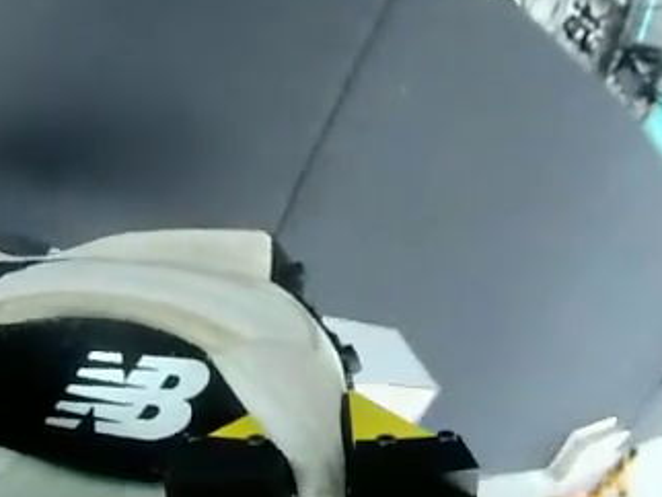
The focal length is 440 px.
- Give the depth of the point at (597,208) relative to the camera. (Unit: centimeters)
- 52 centimetres
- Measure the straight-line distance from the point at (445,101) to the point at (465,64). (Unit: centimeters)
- 4 centimetres
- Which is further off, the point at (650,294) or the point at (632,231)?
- The point at (650,294)
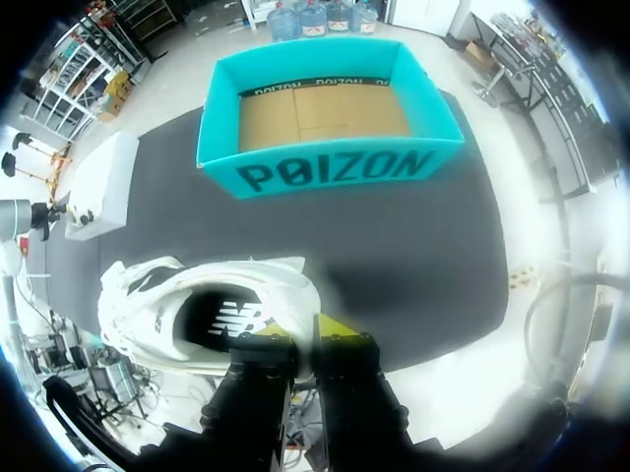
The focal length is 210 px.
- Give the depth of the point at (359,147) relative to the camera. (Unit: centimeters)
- 25 centimetres
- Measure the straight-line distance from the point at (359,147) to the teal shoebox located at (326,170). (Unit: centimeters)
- 8 centimetres
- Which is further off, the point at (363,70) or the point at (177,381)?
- The point at (177,381)
